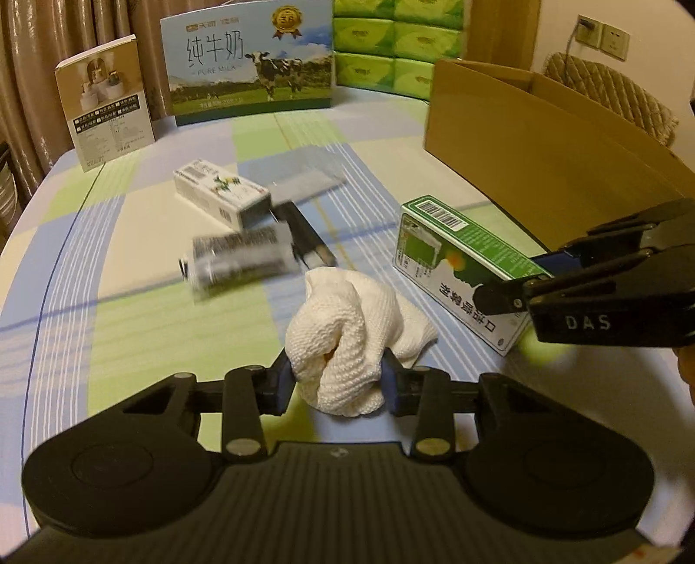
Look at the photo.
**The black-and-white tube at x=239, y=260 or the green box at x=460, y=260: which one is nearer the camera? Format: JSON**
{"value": "green box"}

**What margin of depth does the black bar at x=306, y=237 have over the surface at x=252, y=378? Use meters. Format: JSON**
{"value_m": 0.17}

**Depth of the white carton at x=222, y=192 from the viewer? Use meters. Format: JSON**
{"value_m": 0.27}

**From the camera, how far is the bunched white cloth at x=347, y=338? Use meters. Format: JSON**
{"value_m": 0.13}

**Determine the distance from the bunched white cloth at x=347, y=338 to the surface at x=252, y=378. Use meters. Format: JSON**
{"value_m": 0.04}

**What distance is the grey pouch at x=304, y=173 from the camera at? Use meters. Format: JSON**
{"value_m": 0.34}

